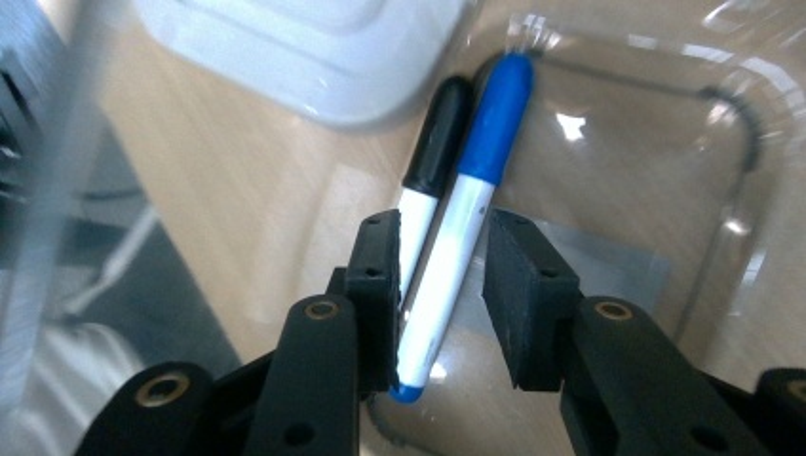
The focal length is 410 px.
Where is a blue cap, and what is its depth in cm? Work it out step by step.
Location: (508, 90)
Edges: (477, 177), (519, 56)
Apparent size = √((519 − 477)² + (177 − 56)²) = 128 px
True size ≈ 4.8 cm
Depth = focal length × true size / apparent size = 410 × 4.8 / 128 = 15.4 cm
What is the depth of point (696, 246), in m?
0.15
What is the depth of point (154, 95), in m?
0.21
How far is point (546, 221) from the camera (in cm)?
16.2
